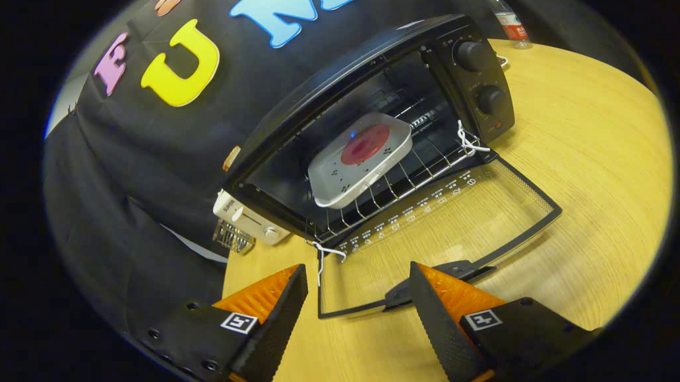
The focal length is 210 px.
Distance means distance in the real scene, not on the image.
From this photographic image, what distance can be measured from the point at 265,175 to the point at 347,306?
205mm

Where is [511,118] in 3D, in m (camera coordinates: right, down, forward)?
(0.193, -0.093, 0.167)

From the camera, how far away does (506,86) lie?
13.9 centimetres

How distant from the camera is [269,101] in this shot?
1.804 ft

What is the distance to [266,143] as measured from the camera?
186 mm

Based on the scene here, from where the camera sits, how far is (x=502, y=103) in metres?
0.150

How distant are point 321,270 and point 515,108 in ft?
1.315

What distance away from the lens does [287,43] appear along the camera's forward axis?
443mm

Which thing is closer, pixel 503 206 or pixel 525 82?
pixel 503 206

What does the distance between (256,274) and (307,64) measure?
0.615 metres

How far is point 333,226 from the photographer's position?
26.6 cm

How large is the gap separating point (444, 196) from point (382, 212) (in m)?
0.083

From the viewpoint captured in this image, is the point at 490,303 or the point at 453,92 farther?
the point at 453,92

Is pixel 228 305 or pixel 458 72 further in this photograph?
pixel 458 72

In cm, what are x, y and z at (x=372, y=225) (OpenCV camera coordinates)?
(4.0, 5.1, 26.5)

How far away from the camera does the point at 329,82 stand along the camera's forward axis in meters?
0.154

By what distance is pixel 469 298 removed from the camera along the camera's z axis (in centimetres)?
8.1
